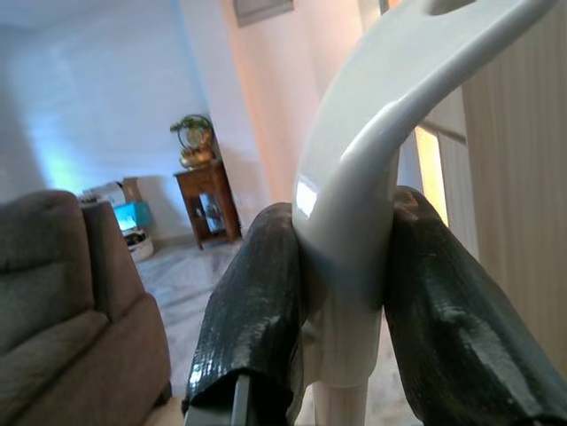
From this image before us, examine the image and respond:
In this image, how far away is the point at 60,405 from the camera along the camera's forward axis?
2.923 feet

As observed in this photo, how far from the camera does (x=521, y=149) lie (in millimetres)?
817

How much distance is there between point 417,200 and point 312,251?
0.088 feet

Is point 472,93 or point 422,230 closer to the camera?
point 422,230

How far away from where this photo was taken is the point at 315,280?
3.05 inches

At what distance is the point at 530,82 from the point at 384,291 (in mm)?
905

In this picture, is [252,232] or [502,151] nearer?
[252,232]

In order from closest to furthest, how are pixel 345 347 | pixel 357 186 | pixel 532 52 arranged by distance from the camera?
pixel 357 186 < pixel 345 347 < pixel 532 52

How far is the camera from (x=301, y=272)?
0.253 ft

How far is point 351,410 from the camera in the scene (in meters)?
0.115

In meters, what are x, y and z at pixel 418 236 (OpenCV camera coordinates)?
(0.025, 0.006, 0.067)

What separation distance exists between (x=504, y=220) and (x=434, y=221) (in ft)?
3.091

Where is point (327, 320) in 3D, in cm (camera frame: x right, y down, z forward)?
(1.0, 2.7, 8.6)

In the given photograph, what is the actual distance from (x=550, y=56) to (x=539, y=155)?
8.19 inches

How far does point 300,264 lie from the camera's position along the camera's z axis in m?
0.076

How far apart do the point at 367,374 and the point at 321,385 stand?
0.56 inches

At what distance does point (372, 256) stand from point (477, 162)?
2.925 ft

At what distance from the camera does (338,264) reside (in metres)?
0.073

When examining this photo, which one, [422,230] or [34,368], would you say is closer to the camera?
[422,230]

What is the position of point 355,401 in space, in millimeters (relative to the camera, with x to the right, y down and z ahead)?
(22, 62, 114)

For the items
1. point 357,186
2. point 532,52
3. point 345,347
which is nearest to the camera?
point 357,186

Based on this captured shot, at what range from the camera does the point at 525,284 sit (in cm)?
90.5

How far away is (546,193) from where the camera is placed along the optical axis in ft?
2.733
